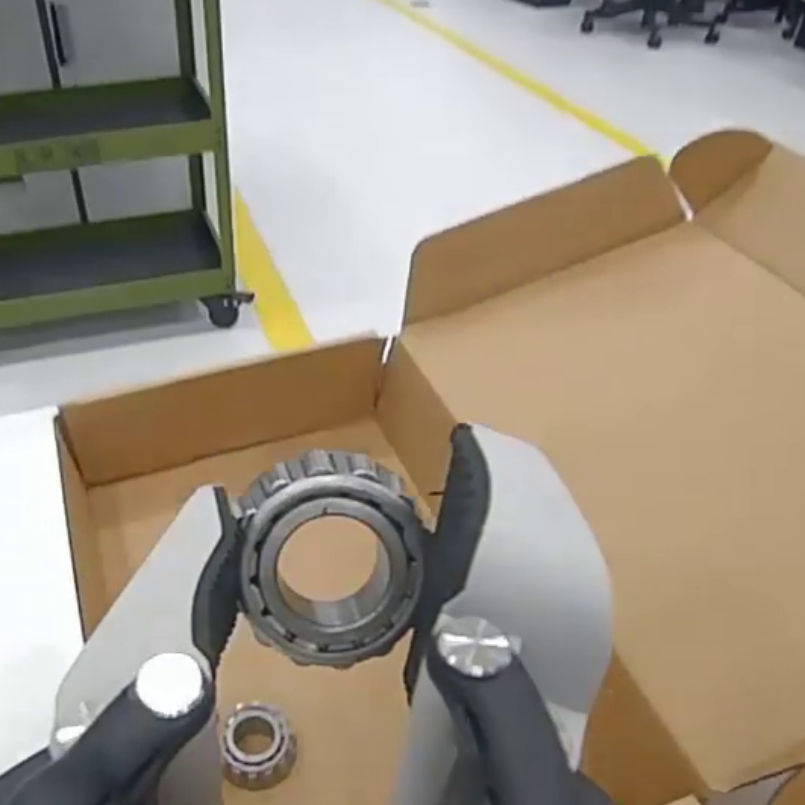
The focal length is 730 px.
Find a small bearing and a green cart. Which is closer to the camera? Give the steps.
Small bearing: at (256, 746), depth: about 34.1 cm
Green cart: at (52, 97), depth: about 145.8 cm
Depths: 34.1 < 145.8
Closer: small bearing
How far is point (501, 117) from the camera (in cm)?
250.6
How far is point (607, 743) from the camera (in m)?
0.30
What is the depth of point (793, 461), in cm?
32.3
